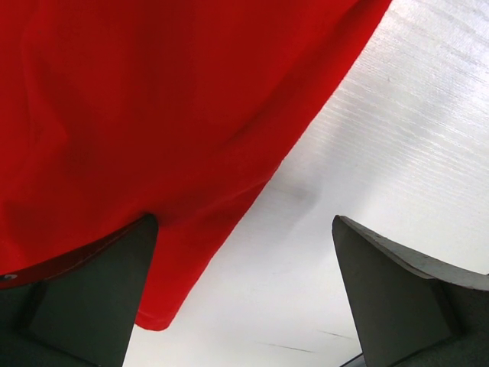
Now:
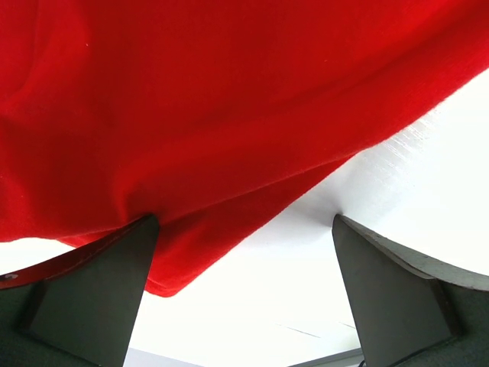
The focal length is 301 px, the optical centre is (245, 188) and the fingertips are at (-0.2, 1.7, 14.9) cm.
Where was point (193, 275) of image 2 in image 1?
[180, 299]
